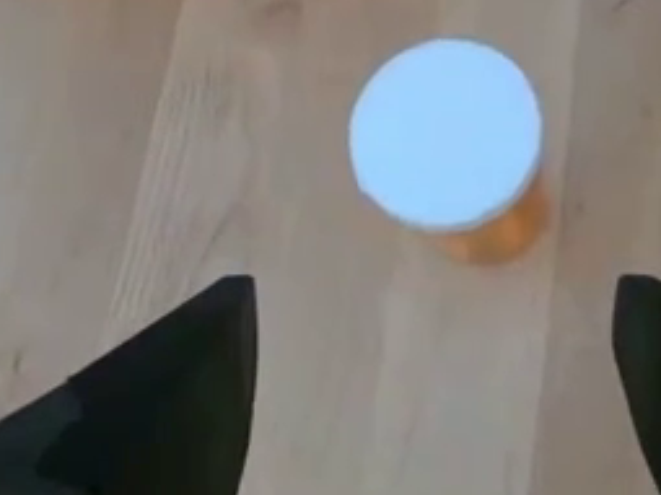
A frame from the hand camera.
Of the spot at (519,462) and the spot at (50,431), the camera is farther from the spot at (519,462).
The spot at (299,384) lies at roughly ten inches from the camera.
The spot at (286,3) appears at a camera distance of eleven inches.
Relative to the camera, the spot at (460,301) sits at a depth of ten inches.
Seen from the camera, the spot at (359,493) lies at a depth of ten inches.
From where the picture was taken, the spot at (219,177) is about eleven inches away.
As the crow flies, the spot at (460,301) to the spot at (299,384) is two inches.
